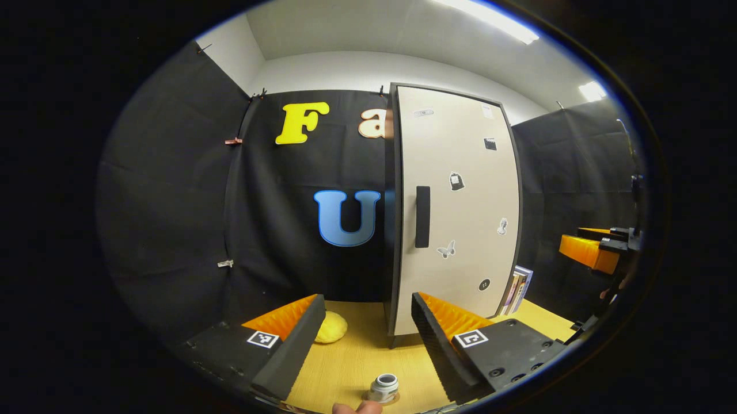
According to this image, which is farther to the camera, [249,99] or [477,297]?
[249,99]

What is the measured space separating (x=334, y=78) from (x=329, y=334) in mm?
1553

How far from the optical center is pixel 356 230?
2.962ft

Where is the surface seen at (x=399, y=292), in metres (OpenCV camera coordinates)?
(0.080, 0.238, 0.413)

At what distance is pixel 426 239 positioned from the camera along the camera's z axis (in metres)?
0.379

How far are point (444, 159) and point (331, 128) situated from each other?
0.729 m

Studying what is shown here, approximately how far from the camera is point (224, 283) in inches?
26.28

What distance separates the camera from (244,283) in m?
0.794

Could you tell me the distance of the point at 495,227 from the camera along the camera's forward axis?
0.397m

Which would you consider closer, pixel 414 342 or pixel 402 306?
pixel 402 306

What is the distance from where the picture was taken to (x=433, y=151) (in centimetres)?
41.2

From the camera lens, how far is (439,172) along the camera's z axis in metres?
0.409

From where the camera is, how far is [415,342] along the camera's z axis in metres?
0.503

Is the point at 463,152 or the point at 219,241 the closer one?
the point at 463,152

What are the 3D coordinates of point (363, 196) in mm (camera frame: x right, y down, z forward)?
(-22, -70, 901)

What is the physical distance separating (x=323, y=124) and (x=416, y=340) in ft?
4.089

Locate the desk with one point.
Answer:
[357,357]

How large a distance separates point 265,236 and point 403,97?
92.4 centimetres

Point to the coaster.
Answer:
(395, 399)
